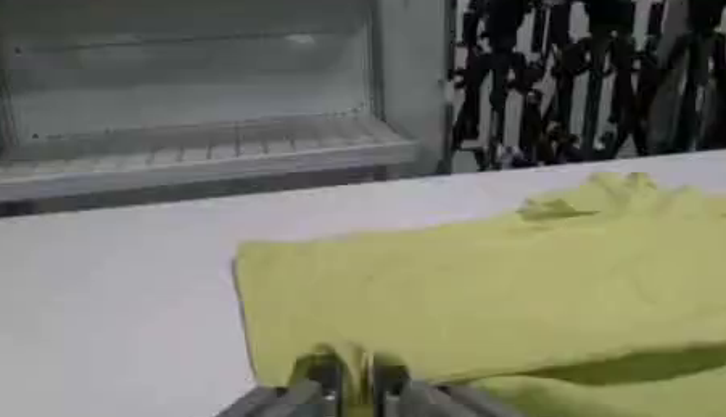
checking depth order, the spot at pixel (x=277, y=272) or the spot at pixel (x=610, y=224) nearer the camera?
The spot at pixel (x=277, y=272)
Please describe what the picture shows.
A gripper is positioned at the edge of a yellow-green piece of fabric lying on a white surface, with a pale shelf-like structure and black equipment in the background.
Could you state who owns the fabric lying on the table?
The photograph does not show who owns the fabric, so I cannot tell.
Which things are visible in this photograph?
Visible are a piece of fabric, a white surface, gripper jaws, a pale shelf-like structure and a cluster of black equipment.
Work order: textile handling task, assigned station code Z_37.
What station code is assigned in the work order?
Station code Z_37.
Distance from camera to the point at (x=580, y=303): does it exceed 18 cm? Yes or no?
Yes
